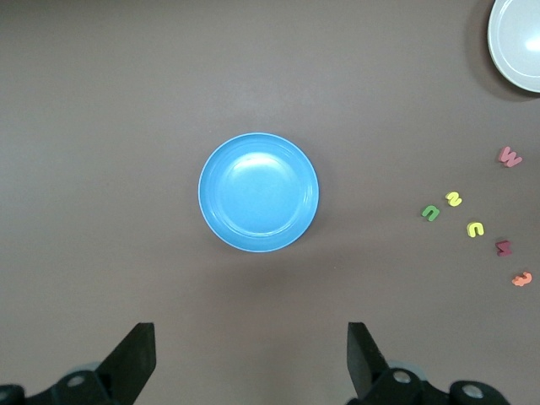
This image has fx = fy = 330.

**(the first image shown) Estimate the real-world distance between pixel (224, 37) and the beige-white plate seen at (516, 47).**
46.3 cm

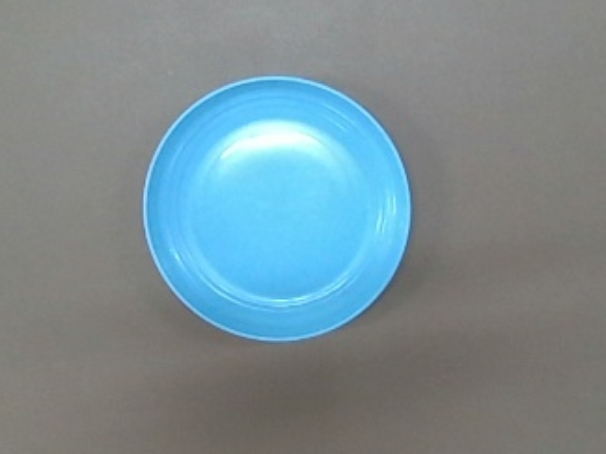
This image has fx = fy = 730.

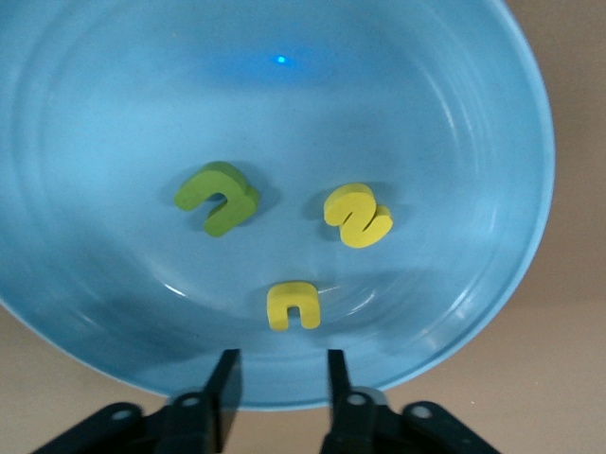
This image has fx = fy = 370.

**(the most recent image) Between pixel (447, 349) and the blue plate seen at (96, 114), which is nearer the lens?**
The blue plate seen at (96, 114)

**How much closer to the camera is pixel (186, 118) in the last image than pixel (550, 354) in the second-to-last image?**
45.3 cm

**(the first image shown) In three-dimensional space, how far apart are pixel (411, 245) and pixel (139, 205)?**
47.7 cm

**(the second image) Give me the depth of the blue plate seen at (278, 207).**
55.1 cm

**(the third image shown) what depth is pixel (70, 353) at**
15.2 cm

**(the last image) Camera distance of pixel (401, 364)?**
16.5 cm

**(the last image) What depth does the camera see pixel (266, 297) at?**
16.0 cm

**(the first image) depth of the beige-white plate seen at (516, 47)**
51.0 cm

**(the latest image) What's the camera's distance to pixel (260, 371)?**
17.7 cm

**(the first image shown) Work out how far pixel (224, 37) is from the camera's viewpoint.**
52.2 cm

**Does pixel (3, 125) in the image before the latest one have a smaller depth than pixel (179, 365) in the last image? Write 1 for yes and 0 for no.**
0

